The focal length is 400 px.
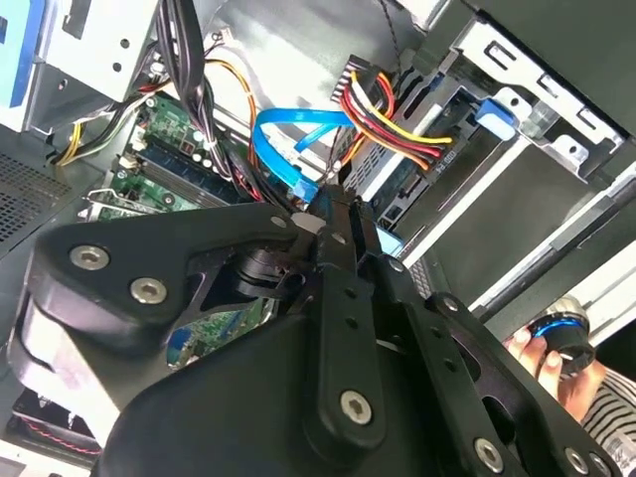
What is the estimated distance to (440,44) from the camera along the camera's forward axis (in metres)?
0.139

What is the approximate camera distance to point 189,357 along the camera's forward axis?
0.427 m

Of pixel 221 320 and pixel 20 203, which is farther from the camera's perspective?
pixel 221 320

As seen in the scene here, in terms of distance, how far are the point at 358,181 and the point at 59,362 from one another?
0.564ft

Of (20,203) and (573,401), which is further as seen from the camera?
(573,401)

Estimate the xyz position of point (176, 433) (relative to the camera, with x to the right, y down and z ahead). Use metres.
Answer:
(-0.019, 0.027, 0.053)

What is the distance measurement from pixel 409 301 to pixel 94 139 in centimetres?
30.5

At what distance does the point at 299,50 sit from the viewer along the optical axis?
0.295 metres

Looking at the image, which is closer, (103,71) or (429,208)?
(103,71)

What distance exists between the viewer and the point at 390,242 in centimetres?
19.7

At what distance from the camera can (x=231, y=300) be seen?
0.104m

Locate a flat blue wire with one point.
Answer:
(298, 116)

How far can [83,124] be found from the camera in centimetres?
29.7

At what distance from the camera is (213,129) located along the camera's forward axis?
0.247m

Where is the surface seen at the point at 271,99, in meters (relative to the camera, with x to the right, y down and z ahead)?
(-0.035, -0.109, 0.314)

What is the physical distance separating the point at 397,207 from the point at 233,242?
0.378ft

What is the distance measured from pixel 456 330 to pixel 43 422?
0.326 m

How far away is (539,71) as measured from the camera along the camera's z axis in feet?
0.466
